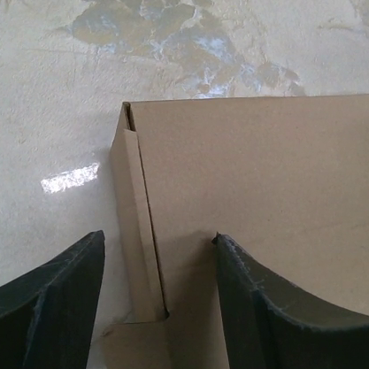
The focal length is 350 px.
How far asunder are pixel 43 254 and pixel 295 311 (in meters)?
0.140

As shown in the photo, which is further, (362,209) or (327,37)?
(327,37)

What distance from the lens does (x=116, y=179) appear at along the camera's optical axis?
18.2cm

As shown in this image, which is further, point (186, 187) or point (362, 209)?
point (362, 209)

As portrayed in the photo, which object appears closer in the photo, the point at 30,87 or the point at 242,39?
the point at 30,87

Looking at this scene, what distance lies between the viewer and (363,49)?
27.6cm

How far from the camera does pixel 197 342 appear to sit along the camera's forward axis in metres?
0.139

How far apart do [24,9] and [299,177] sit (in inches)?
6.90

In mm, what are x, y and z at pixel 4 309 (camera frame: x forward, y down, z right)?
(71, 26, -38)

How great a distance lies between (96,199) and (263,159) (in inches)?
3.58

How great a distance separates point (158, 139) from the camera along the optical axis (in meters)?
0.150

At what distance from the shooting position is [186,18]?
0.737 feet

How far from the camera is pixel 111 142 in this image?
0.195m

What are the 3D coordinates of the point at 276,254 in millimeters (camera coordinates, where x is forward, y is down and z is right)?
(158, 32, 42)

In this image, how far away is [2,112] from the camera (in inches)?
7.01

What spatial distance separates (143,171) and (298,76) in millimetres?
160

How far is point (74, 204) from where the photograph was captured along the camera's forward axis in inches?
7.22
